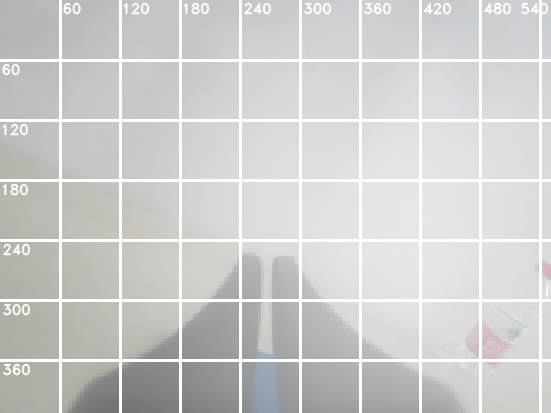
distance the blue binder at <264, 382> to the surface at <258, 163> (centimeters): 32.8
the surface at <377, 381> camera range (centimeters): 5.7
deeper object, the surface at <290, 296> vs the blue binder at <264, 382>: blue binder at <264, 382>
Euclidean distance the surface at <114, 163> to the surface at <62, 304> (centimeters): 28.0
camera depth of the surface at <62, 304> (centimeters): 44.4
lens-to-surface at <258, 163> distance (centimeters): 67.6
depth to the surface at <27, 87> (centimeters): 62.3
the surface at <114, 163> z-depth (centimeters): 67.2
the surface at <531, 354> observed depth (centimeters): 83.1
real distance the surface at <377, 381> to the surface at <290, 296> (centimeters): 3.3
